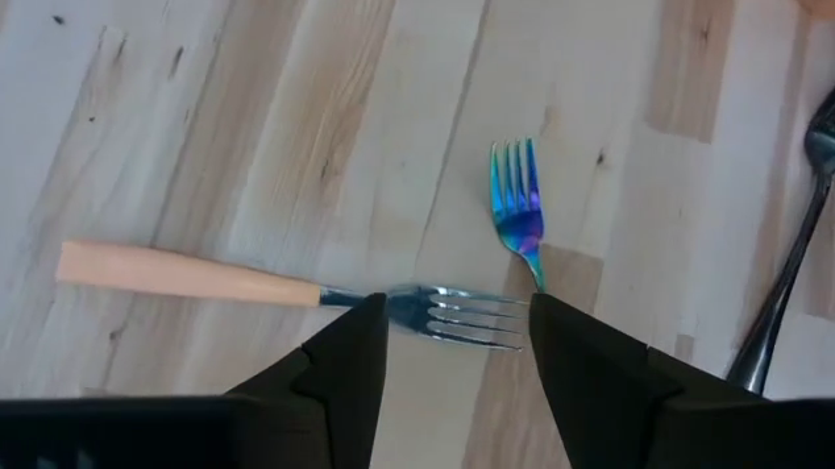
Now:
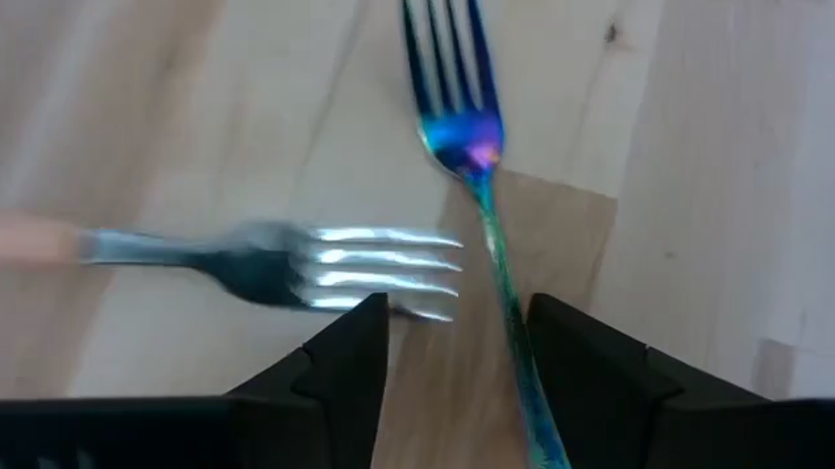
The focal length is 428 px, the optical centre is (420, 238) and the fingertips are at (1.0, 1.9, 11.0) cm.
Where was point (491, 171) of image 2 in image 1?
[537, 249]
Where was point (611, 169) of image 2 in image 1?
[601, 241]
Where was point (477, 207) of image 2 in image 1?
[528, 270]
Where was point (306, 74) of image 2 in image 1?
[419, 179]
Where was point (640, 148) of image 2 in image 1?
[616, 228]
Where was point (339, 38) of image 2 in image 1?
[439, 156]
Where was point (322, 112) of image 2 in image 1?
[431, 206]
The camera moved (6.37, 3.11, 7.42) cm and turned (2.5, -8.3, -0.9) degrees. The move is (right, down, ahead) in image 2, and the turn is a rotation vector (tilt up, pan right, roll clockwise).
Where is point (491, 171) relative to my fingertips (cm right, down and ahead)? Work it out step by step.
In image 1: (537, 249)
Lens distortion: small
Without the rotation = (537, 249) rotated by (-2.5, 8.3, 0.9) degrees = (607, 271)
Shift in x = 607 - 491 = 116 px
Pixels from centre = 607 - 420 = 187 px
Depth = (focal length * move right - pixels from centre * move ahead) / shift = (428 * 6.37 - 187 * 7.42) / 116 = (2726.36 - 1387.54) / 116 = 1338.82 / 116 = 11.5 cm
Right of the camera = (x - centre x) * depth / focal length = (491 - 420) * 11.5 / 428 = 1.9 cm
Down from the camera = (y - centre y) * depth / focal length = (171 - 238) * 11.5 / 428 = -1.8 cm
From the fingertips = (right, down, depth) - fingertips = (1.9, -1.8, 11.5) - (1.0, 1.9, 11.0) = (0.9, -3.7, 0.5) cm
Between the fingers? no
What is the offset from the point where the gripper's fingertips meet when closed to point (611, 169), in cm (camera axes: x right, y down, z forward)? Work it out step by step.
In image 1: (601, 241)
Lens distortion: small
Without the rotation = (601, 241) rotated by (-2.5, 8.3, 0.9) degrees = (680, 264)
Shift in y = 264 - 169 = 95 px
Pixels from centre = 264 - 238 = 26 px
Depth = (focal length * move down - pixels from centre * move ahead) / shift = (428 * 3.11 - 26 * 7.42) / 95 = (1331.08 - 192.92) / 95 = 1138.16 / 95 = 12.0 cm
Right of the camera = (x - centre x) * depth / focal length = (611 - 420) * 12.0 / 428 = 5.4 cm
Down from the camera = (y - centre y) * depth / focal length = (169 - 238) * 12.0 / 428 = -1.9 cm
From the fingertips = (right, down, depth) - fingertips = (5.4, -1.9, 12.0) - (1.0, 1.9, 11.0) = (4.4, -3.8, 1.0) cm
Between the fingers? no
